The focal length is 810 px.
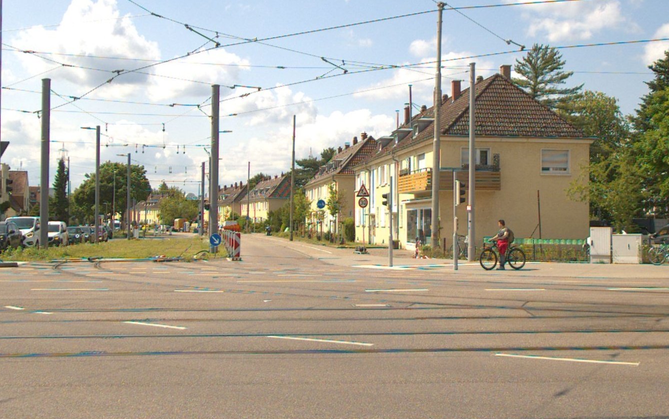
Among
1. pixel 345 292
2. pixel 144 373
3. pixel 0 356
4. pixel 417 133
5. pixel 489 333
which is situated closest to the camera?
pixel 144 373

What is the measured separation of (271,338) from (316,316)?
2533mm

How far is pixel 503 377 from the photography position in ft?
24.6

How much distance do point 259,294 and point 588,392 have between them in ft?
34.0

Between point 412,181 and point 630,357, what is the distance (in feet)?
127

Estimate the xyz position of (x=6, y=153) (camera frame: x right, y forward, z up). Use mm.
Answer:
(-12478, 30795, 2016)

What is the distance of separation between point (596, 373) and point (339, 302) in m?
7.46

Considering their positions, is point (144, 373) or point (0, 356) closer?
point (144, 373)

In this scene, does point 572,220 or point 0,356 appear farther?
point 572,220

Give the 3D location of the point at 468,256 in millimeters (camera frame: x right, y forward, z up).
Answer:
(6172, 37016, -2047)

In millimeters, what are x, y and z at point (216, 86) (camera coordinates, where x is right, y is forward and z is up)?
(-6291, 43166, 6293)

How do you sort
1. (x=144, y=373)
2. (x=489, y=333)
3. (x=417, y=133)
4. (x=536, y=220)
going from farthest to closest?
(x=417, y=133), (x=536, y=220), (x=489, y=333), (x=144, y=373)

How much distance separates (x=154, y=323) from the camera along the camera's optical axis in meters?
11.6

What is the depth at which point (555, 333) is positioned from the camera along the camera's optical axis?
10584 mm

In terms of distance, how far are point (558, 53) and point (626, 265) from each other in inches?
1952

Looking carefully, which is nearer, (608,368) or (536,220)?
(608,368)

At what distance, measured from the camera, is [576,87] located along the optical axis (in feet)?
254

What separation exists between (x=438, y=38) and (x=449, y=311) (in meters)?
28.8

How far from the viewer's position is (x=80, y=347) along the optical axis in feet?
30.9

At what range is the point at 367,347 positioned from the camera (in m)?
9.44

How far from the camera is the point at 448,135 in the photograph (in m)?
44.7

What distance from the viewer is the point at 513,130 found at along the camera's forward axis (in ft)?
151

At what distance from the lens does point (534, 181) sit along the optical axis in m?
45.8
